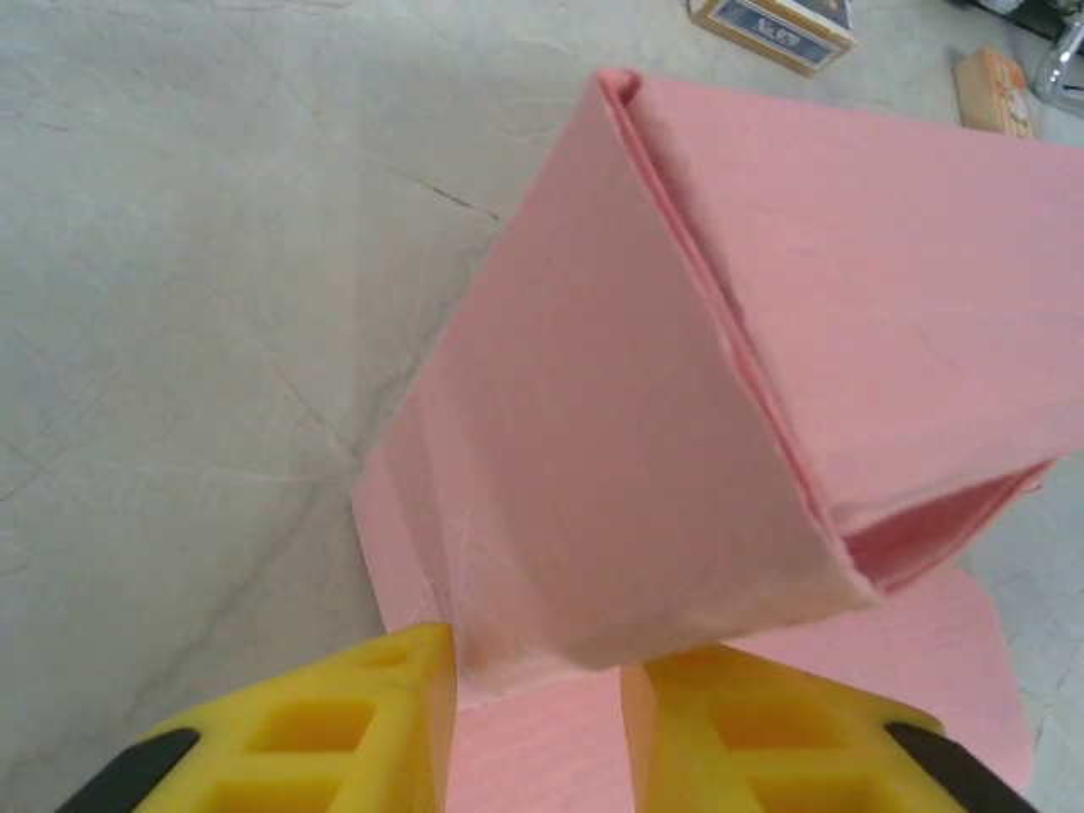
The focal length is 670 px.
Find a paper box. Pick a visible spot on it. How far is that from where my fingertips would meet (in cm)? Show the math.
Where the fingertips would meet: at (538, 660), depth ≈ 9.3 cm
Paper box: at (751, 365), depth ≈ 4.8 cm
Ahead = object depth - fingertip depth = 4.8 - 9.3 = -4.5 cm
Right of the fingertips ≈ 1.5 cm
Down from the fingertips ≈ -3.8 cm
Straight-line distance = √(ahead² + right² + down²) = √((-4.5)² + 1.5² + (-3.8)²) = 6.1 cm
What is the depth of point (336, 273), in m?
0.140
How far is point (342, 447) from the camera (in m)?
0.133
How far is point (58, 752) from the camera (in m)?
0.102
